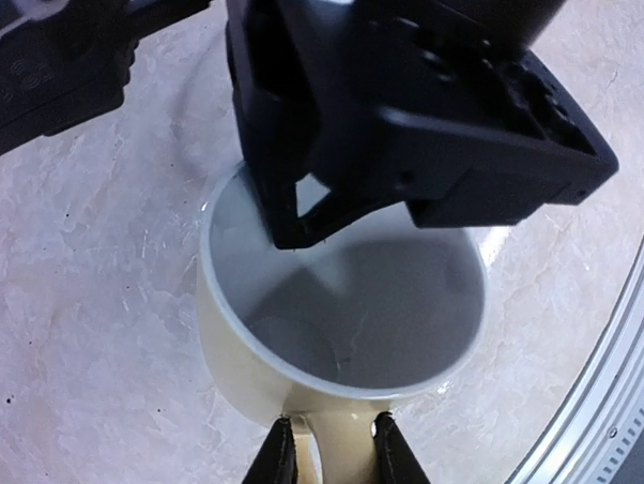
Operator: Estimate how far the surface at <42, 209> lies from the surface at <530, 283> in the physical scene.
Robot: 14.2 inches.
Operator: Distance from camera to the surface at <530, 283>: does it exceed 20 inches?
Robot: No.
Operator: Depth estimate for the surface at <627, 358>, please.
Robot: 9.7 inches.
